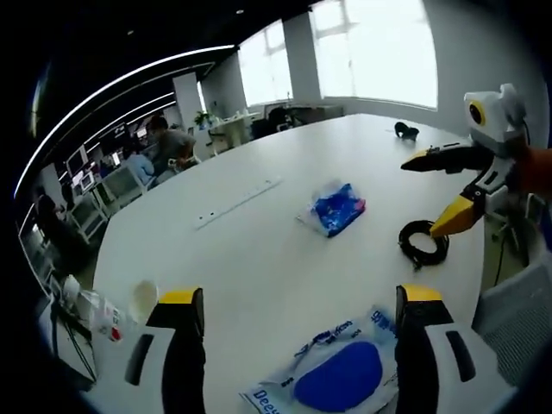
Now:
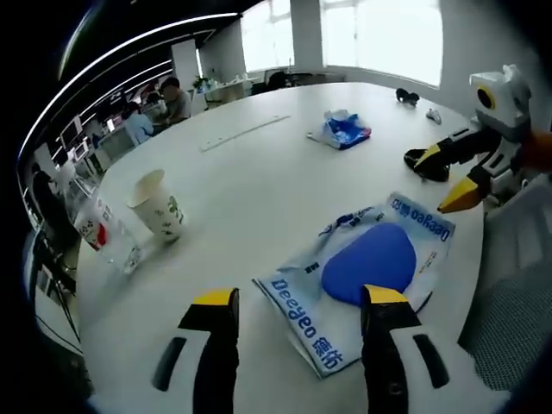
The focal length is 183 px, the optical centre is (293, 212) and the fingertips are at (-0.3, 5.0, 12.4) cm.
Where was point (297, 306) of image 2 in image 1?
[272, 409]
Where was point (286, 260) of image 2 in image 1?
[266, 376]
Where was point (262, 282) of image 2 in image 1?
[246, 394]
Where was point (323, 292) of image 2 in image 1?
[295, 400]
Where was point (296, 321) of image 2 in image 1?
out of view
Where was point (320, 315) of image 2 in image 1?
out of view
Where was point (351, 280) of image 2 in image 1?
[321, 394]
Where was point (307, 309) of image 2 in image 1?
[281, 410]
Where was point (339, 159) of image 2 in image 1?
[328, 251]
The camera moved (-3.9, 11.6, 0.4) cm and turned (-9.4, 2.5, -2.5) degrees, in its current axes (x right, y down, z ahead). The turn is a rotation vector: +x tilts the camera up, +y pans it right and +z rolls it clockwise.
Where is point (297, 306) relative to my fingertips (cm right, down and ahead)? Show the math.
In image 1: (272, 409)
Lens distortion: too large to triangulate
Depth by eye ≈ 13.5 cm
Right of the camera ≈ 0.3 cm
Down from the camera ≈ 7.6 cm
Offset = (right, down, depth) − fingertips = (0.3, 7.6, 13.5) − (-0.3, 5.0, 12.4) = (0.6, 2.6, 1.1) cm
If I closed now, would that point be between the fingertips? no
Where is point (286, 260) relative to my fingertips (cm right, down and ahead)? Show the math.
In image 1: (266, 376)
Lens distortion: too large to triangulate
Depth by eye ≈ 18.6 cm
Right of the camera = (x − centre x) × depth / focal length = (286 − 293) × 18.6 / 183 = -0.7 cm
Down from the camera = (y − centre y) × depth / focal length = (260 − 212) × 18.6 / 183 = 4.9 cm
Offset = (right, down, depth) − fingertips = (-0.7, 4.9, 18.6) − (-0.3, 5.0, 12.4) = (-0.4, -0.1, 6.2) cm
If I closed now, would that point be between the fingertips? no
